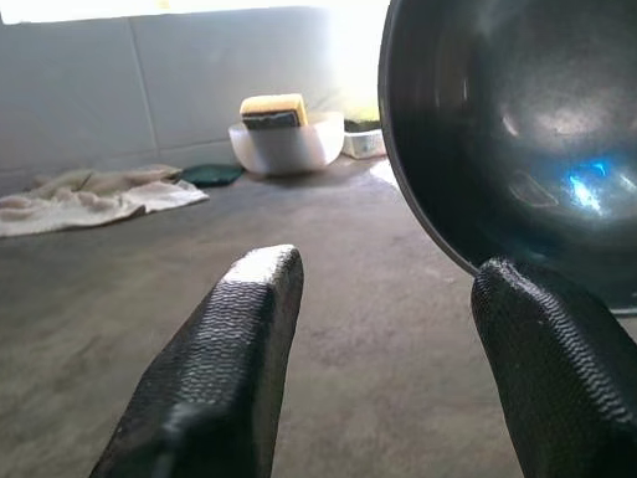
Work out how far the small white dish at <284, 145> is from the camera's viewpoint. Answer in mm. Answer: 574 millimeters
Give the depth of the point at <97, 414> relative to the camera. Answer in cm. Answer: 22.9 centimeters
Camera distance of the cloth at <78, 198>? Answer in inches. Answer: 22.7 inches
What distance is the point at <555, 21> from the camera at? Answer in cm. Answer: 17.4 centimeters
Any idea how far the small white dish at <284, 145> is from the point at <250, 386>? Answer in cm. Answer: 52.8 centimeters
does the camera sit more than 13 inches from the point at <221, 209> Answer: Yes
